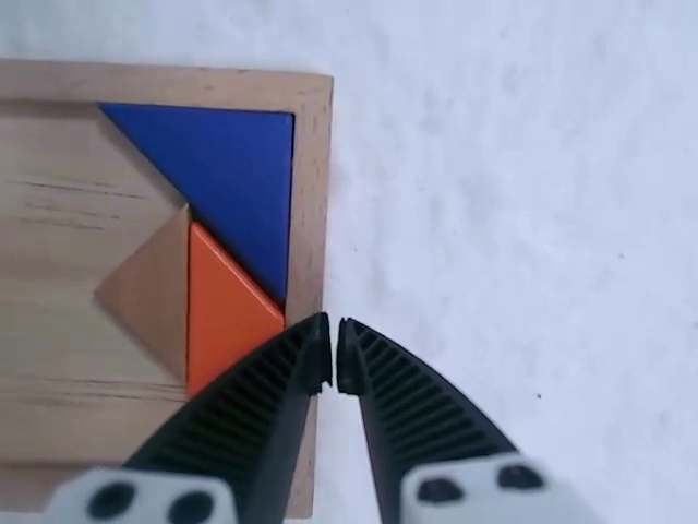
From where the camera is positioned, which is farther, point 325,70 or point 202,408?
point 325,70

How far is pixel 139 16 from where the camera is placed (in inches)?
5.09

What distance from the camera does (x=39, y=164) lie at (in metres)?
0.132

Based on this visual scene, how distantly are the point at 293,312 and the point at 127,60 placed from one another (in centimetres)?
8.0

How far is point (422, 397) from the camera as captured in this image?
0.098 meters

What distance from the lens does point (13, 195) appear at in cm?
13.3

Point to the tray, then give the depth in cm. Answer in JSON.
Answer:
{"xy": [311, 164], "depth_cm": 12.7}

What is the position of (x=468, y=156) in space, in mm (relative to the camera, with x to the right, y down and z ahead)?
(29, -29, 137)

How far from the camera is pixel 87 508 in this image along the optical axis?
0.232 feet

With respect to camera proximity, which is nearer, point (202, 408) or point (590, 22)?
point (202, 408)

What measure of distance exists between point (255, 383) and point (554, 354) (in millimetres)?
89

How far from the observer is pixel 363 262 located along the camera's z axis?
0.140 meters

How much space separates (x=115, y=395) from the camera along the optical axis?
0.465 feet

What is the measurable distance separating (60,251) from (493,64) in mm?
129

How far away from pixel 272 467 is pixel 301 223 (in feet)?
0.203

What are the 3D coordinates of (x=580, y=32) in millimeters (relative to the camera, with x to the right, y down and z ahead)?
(59, -62, 133)

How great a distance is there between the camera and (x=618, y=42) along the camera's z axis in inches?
5.28
